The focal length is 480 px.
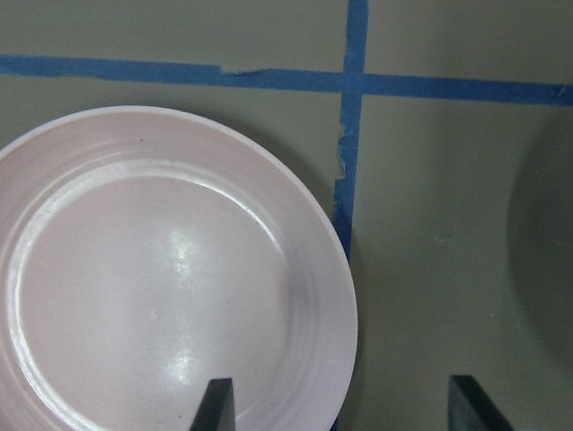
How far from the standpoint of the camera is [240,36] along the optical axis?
23.3 cm

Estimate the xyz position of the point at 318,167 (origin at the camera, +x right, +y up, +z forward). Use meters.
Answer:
(0.016, 0.024, 0.237)

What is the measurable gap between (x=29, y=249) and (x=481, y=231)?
0.752ft

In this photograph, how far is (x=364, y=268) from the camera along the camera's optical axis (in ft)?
0.792

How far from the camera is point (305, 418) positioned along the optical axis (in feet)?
0.774

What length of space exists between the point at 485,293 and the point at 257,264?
0.384 ft

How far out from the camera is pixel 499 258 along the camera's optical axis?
237 mm

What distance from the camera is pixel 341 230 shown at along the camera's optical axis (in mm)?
240

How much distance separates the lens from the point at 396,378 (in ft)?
0.807

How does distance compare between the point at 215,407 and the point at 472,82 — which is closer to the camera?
the point at 215,407

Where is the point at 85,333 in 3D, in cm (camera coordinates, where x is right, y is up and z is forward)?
(-10.5, -6.2, 25.1)

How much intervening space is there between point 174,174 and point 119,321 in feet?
0.268

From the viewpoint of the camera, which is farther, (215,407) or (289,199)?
(289,199)

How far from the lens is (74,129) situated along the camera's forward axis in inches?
8.93

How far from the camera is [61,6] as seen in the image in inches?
9.29

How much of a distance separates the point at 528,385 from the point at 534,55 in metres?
0.166

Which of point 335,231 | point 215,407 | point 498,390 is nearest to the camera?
point 215,407

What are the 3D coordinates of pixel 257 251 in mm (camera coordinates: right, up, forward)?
(-15, -18, 242)

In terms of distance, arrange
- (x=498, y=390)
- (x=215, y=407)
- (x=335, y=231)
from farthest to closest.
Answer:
(x=498, y=390) > (x=335, y=231) > (x=215, y=407)

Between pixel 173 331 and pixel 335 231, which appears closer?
pixel 335 231

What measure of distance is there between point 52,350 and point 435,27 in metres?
0.253

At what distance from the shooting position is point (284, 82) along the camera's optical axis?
0.234 m

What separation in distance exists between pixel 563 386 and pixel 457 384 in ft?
0.459
